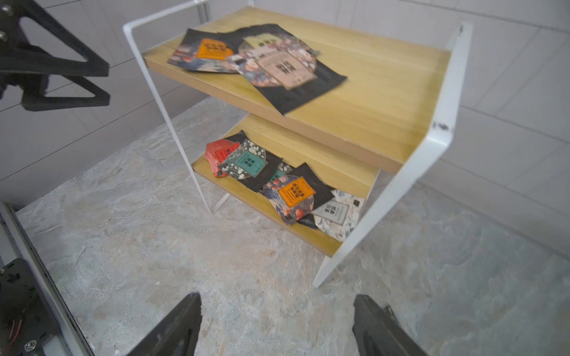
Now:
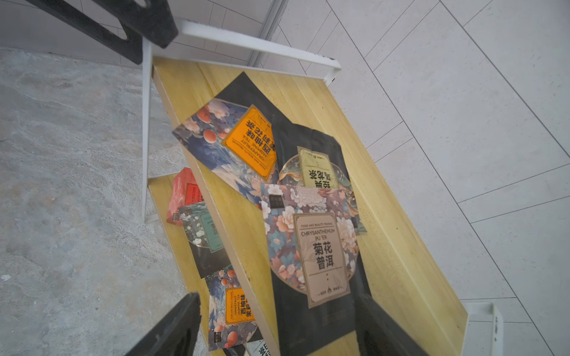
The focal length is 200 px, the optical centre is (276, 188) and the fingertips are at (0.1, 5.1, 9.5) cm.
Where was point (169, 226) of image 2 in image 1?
[219, 180]
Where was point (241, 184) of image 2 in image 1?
[217, 68]
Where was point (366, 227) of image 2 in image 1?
[321, 51]
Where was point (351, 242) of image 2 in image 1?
[307, 57]
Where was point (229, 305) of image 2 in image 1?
[285, 197]
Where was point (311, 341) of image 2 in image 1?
[297, 102]
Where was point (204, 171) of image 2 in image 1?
[194, 74]
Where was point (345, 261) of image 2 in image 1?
[304, 65]
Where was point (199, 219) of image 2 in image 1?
[234, 164]
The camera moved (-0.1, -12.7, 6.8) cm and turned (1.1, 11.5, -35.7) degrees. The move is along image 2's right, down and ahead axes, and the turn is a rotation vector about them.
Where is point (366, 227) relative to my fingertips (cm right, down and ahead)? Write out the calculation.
In image 1: (321, 51)
Lens distortion: small, but non-square pixels can throw off triangulation
Depth ≈ 17.4 cm
Right of the camera ≈ 7.9 cm
Down from the camera ≈ 3.2 cm
From the fingertips = (right, down, depth) - fingertips = (7.9, 3.2, 17.4) - (0.1, 5.1, 9.5) = (7.8, -1.9, 7.9) cm
Between the fingers? no
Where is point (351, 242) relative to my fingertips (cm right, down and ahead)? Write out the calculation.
In image 1: (307, 57)
Lens distortion: small, but non-square pixels can throw off triangulation
Depth ≈ 15.3 cm
Right of the camera ≈ 5.8 cm
Down from the camera ≈ 3.8 cm
From the fingertips = (right, down, depth) - fingertips = (5.8, 3.8, 15.3) - (0.1, 5.1, 9.5) = (5.7, -1.3, 5.8) cm
Between the fingers? no
